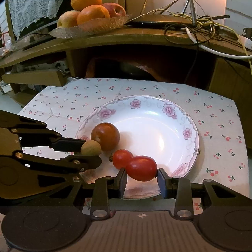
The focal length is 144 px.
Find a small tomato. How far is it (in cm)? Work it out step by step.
Position in the image: (122, 158)
Endpoints: (114, 166), (127, 150)
Size in pixels = sqrt((127 - 114)**2 + (166 - 150)**2) = 21 px
Physical size ~ 2.8 cm
Depth = focal length * physical size / size in pixels = 144 * 2.8 / 21 = 19.2 cm
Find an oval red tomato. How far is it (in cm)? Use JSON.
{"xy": [141, 168], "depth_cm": 13.7}
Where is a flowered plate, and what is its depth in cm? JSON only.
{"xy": [189, 124], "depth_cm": 21.3}
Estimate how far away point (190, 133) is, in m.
0.205
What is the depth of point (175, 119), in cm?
23.5
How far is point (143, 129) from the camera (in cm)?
24.3
